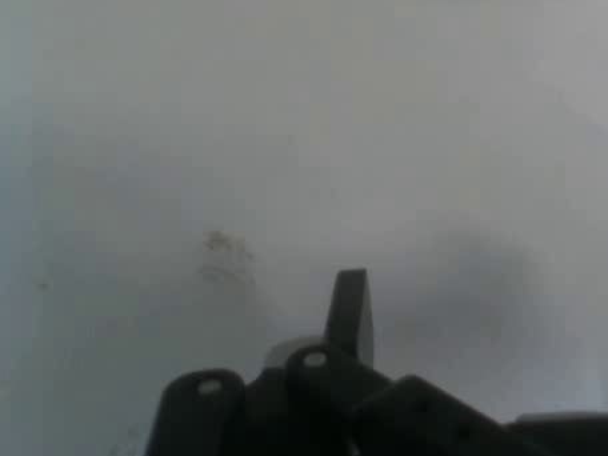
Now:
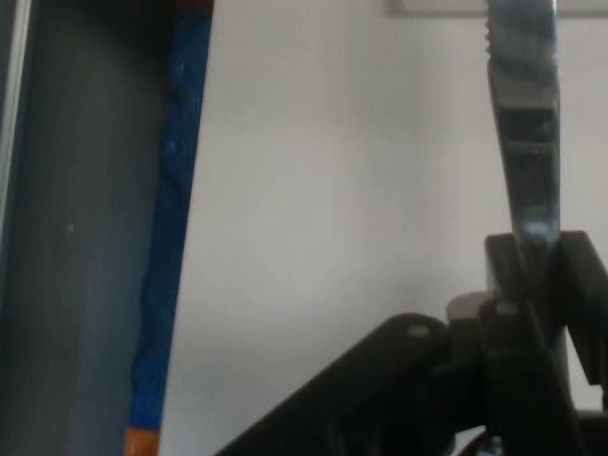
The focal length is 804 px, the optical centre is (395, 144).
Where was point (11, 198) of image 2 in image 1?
out of view
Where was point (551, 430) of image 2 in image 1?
on the gripper
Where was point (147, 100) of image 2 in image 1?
out of view
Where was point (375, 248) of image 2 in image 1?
out of view
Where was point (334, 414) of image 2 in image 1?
on the gripper
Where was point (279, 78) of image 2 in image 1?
out of view
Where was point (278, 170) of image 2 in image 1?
out of view
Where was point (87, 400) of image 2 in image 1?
out of view
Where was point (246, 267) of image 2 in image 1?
out of view
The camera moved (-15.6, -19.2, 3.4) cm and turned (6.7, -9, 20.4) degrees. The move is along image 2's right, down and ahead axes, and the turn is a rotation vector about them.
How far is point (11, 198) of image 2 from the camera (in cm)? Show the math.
Same point in image 1: out of view, so can't triangulate
Estimated depth ≈ 43.6 cm
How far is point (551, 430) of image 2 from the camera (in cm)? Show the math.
Same point in image 1: it moves with the camera, so can't triangulate
Estimated depth ≈ 9.8 cm
